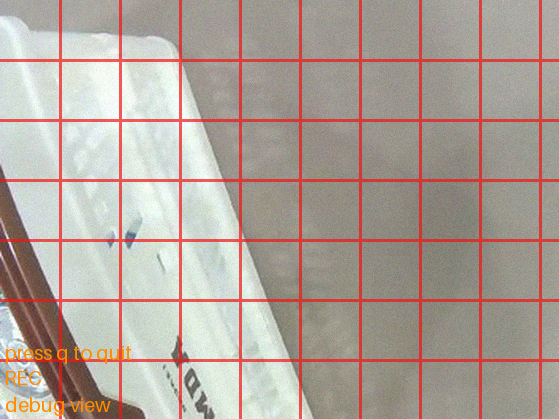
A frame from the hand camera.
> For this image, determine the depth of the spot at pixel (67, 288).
17.7 cm
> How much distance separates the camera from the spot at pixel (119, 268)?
21.6 cm
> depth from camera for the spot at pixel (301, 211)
35.3 cm
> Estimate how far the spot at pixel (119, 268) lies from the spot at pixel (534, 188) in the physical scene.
24.2 cm
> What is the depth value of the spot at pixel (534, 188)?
32.2 cm
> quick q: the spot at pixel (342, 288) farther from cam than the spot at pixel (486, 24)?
Yes
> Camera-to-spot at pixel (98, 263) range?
19.9 cm
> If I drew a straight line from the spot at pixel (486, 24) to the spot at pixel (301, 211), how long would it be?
15.8 cm
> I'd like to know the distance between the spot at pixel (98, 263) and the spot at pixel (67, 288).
2.3 cm
